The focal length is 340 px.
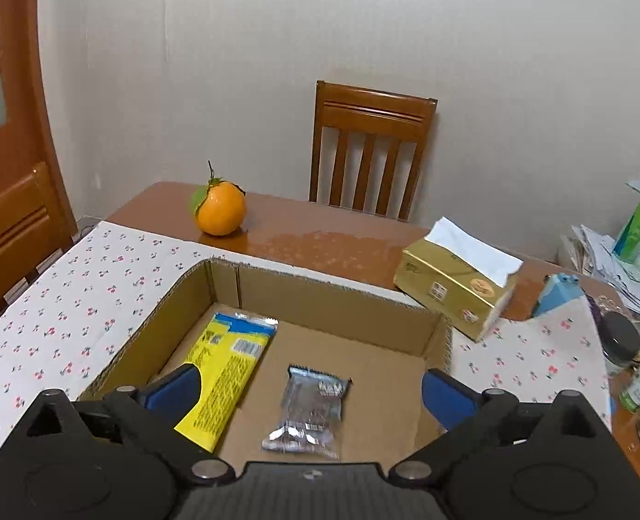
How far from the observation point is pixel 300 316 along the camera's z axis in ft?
1.145

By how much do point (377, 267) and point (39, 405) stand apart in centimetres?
43.7

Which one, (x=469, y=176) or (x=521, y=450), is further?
(x=469, y=176)

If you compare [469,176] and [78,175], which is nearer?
[469,176]

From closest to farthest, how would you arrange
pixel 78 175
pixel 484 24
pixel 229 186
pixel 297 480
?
pixel 297 480
pixel 229 186
pixel 484 24
pixel 78 175

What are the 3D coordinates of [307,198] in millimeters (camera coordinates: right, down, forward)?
(-49, -236, 1313)

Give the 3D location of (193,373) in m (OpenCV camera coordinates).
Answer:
(-0.048, 0.042, 0.119)

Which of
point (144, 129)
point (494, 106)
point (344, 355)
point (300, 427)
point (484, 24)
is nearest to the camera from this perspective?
point (300, 427)

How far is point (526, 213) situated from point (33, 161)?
238.0 centimetres

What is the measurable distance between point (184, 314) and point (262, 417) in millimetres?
128

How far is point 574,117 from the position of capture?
835 millimetres

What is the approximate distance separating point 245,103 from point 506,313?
3.686 feet

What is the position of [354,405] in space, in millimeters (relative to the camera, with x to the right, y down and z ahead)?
(31, 129, 285)

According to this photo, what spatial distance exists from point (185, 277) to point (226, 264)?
46 millimetres

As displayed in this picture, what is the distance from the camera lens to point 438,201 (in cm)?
117.8

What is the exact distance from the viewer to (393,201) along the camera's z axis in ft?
3.871

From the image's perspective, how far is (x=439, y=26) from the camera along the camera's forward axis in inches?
32.93

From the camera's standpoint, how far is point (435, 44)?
876 millimetres

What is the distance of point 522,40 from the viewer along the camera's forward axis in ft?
2.519

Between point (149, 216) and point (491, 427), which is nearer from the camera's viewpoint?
point (491, 427)

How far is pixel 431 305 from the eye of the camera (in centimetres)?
39.5

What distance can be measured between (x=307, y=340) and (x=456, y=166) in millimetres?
970

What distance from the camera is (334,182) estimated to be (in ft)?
3.808
